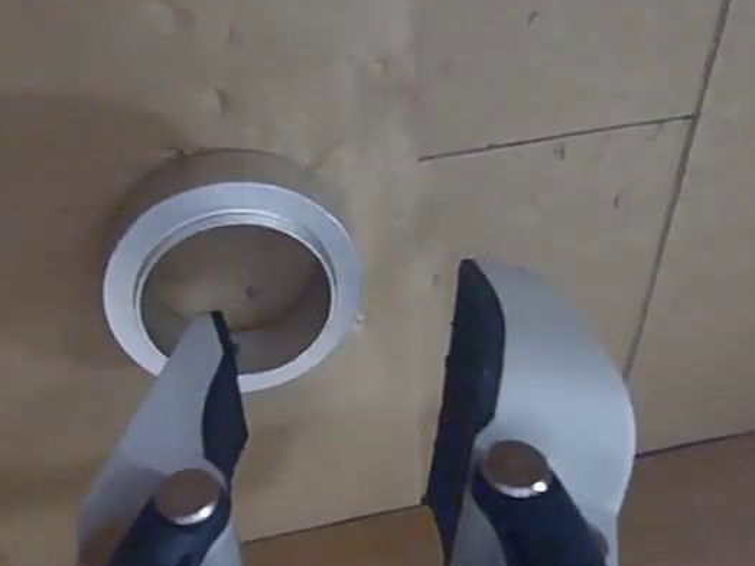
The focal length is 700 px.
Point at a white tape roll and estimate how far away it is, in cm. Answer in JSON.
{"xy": [285, 293], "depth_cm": 15.1}
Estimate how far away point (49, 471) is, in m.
0.17
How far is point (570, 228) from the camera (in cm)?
15.8
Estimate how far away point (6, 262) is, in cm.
13.4
